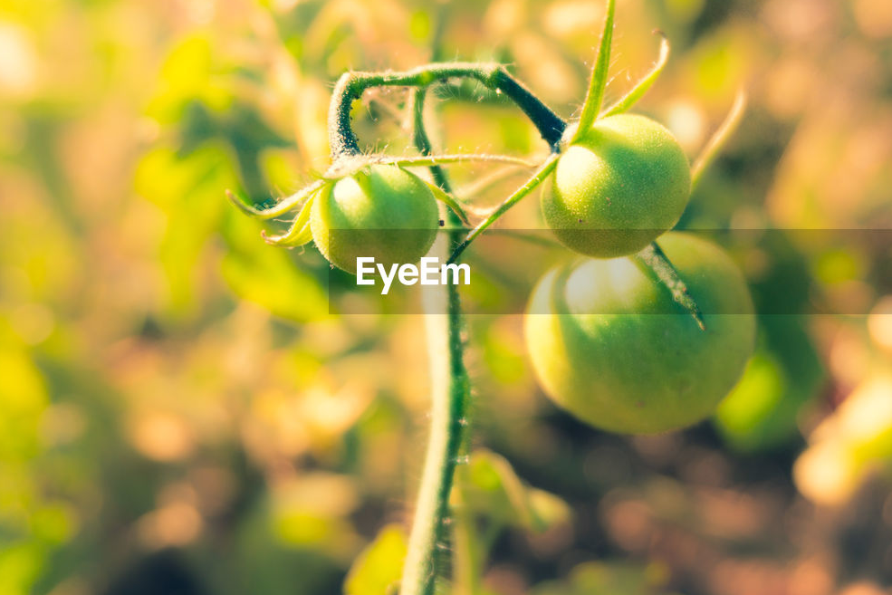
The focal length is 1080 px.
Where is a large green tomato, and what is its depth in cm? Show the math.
Location: (639, 338)
Endpoints: (531, 354), (755, 321)
Apparent size = √((755 - 531)² + (354 - 321)²) = 226 px
True size ≈ 4.3 cm
Distance from the camera = focal length · true size / apparent size = 1080 · 4.3 / 226 = 20.5 cm
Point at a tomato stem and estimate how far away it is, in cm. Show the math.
Location: (426, 79)
Endpoints: (331, 101), (556, 113)
Apparent size = √((556 - 331)² + (113 - 101)²) = 225 px
True size ≈ 3.4 cm
Distance from the camera = focal length · true size / apparent size = 1080 · 3.4 / 225 = 16.3 cm
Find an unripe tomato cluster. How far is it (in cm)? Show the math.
Location: (598, 294)
Endpoints: (327, 183), (751, 350)
Apparent size = √((751 - 327)² + (350 - 183)²) = 456 px
True size ≈ 8.4 cm
Distance from the camera = focal length · true size / apparent size = 1080 · 8.4 / 456 = 19.9 cm
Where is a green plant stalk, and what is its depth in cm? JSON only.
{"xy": [441, 436], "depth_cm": 18.9}
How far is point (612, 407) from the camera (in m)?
0.204
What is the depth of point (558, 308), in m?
0.207
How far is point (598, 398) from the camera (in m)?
0.204
